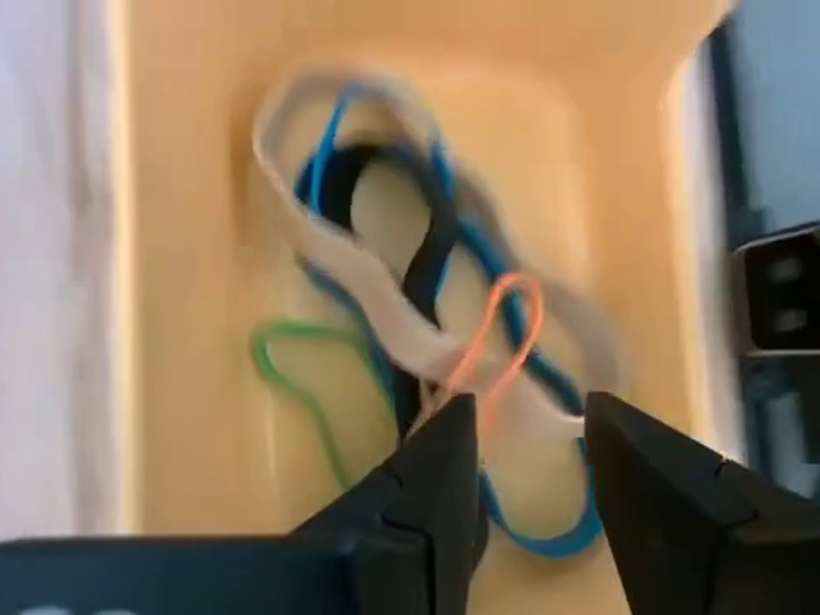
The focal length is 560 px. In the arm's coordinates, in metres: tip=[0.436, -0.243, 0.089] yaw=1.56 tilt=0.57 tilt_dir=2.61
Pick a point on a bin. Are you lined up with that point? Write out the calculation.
Bin: at (181, 257)
Going straight down, the gripper lands at: (435, 402)
Error right in the picture ≈ -0.080 m
Error up in the picture ≈ 0.045 m
Picture right, in the arm's axes = (cos(yaw), sin(yaw)) = (cos(1.56), sin(1.56)) = (0.011, 1.000)
Picture up, in the arm's axes = (-sin(yaw), cos(yaw)) = (-1.000, 0.011)
Move = error right × picture right + error up × picture up = -0.080 × (0.011, 1.000) + 0.045 × (-1.000, 0.011) = (-0.046, -0.080) m
Target = tip + move = (0.436, -0.243) + (-0.046, -0.080) = (0.390, -0.323) m
Length of the move = √((-0.046)² + (-0.080)²) = 0.092 m
Lined up (within 0.02 m)? 0.092 ≥ 0.02, so no
